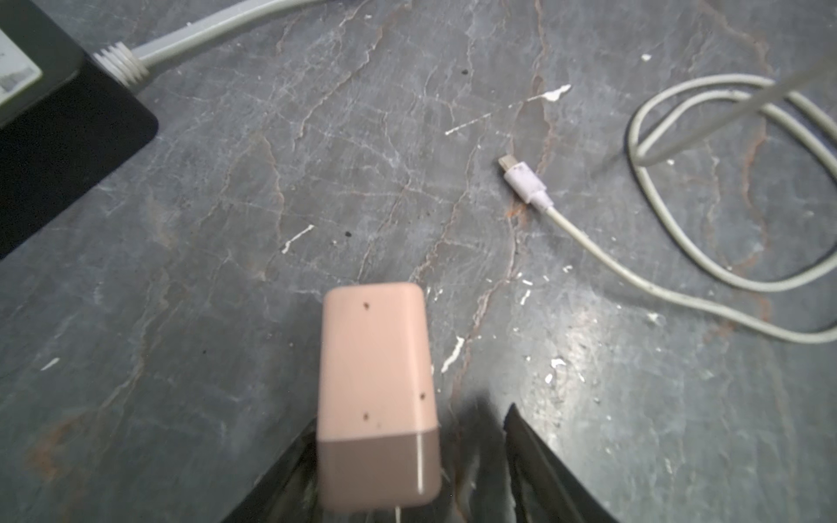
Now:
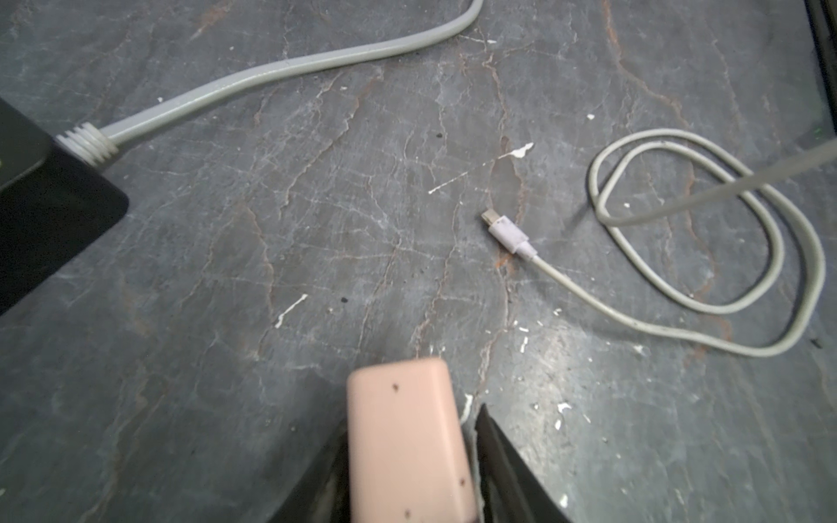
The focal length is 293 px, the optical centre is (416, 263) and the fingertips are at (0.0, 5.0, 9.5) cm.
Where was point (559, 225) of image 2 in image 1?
[586, 179]
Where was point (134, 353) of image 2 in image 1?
[159, 261]
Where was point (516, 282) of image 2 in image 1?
[527, 234]
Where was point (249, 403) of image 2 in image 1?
[254, 317]
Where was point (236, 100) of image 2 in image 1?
[259, 26]
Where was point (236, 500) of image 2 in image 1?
[238, 396]
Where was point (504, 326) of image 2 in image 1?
[506, 277]
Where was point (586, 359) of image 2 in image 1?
[590, 319]
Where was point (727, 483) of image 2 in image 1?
[726, 462]
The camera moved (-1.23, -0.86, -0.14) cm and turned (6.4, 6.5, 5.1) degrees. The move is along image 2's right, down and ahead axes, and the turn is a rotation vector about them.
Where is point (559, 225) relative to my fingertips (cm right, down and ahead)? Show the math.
In image 1: (586, 179)
Lens distortion: small
Corrected for the turn = (586, 179) rotated by (-6.4, -6.5, -5.1) degrees = (534, 205)
Shift in x = 534 - 559 = -25 px
Pixels from centre = 534 - 416 = 118 px
Depth = (focal length * move right - pixels from centre * move ahead) / shift = (293 * (-1.23) - 118 * (-0.14)) / (-25) = (-360.39 - (-16.52)) / (-25) = -343.87 / (-25) = 13.8 cm
Right of the camera = (x - centre x) * depth / focal length = (559 - 416) * 13.8 / 293 = 6.7 cm
Down from the camera = (y - centre y) * depth / focal length = (225 - 263) * 13.8 / 293 = -1.8 cm
Offset = (right, down, depth) - fingertips = (6.7, -1.8, 13.8) - (0.0, 5.0, 9.5) = (6.7, -6.8, 4.3) cm
Would closing now pinch that exact spot? no
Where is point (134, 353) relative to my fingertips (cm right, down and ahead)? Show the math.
In image 1: (159, 261)
Lens distortion: small
Corrected for the turn = (159, 261) rotated by (-6.4, -6.5, -5.1) degrees = (93, 323)
Shift in x = 93 - 134 = -41 px
Pixels from centre = 93 - 416 = -323 px
Depth = (focal length * move right - pixels from centre * move ahead) / shift = (293 * (-1.23) - (-323) * (-0.14)) / (-41) = (-360.39 - 45.22) / (-41) = -405.61 / (-41) = 9.9 cm
Right of the camera ~ -9.5 cm
Down from the camera ~ 2.8 cm
Offset = (right, down, depth) - fingertips = (-9.5, 2.8, 9.9) - (0.0, 5.0, 9.5) = (-9.5, -2.2, 0.4) cm
Would closing now pinch that exact spot? no
